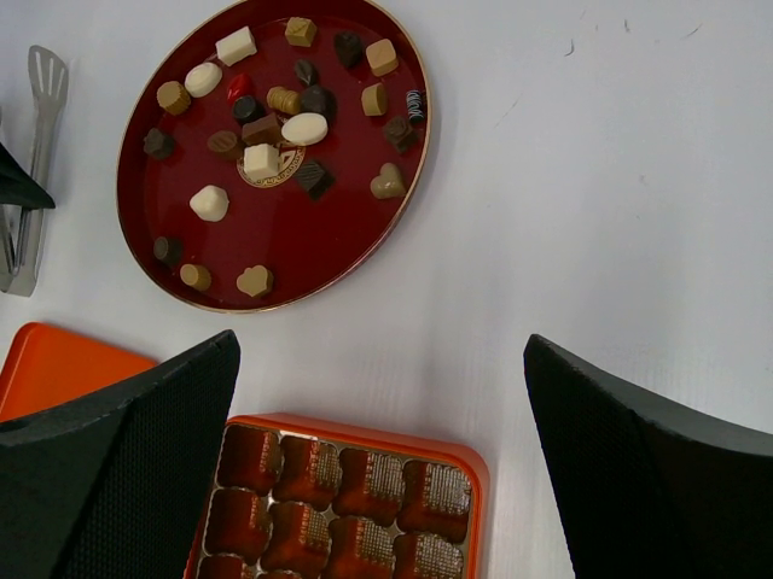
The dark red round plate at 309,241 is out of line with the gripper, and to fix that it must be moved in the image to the right.
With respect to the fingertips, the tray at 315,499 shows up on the left side of the frame.
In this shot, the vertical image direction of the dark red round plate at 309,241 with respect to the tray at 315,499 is up.
